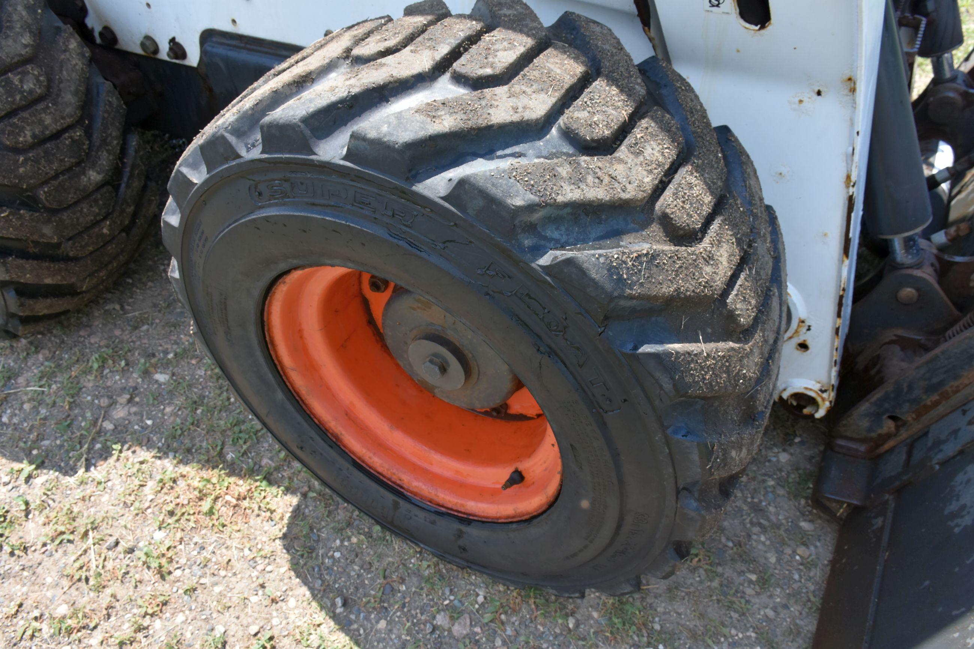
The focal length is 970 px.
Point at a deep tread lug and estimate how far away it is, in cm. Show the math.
Position in the image: (469, 118)
Edges: (345, 158), (586, 73)
Size in the image = sqrt((586 - 345)^2 + (158 - 73)^2) = 256 px
Physical size: about 23.8 cm
Depth = focal length * physical size / size in the image = 970 * 23.8 / 256 = 90.2 cm
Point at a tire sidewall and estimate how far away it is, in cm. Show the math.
Position in the image: (477, 293)
Edges: (205, 180), (664, 538)
Size in the image = sqrt((664 - 205)^2 + (538 - 180)^2) = 582 px
Physical size: about 60.4 cm
Depth = focal length * physical size / size in the image = 970 * 60.4 / 582 = 100.7 cm
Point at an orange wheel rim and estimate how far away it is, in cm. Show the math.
Position in the image: (401, 406)
Edges: (267, 301), (541, 511)
Size in the image = sqrt((541 - 267)^2 + (511 - 301)^2) = 345 px
Physical size: about 46.6 cm
Depth = focal length * physical size / size in the image = 970 * 46.6 / 345 = 131.0 cm
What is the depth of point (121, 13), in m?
1.45
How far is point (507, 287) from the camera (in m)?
0.92
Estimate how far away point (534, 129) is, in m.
0.92
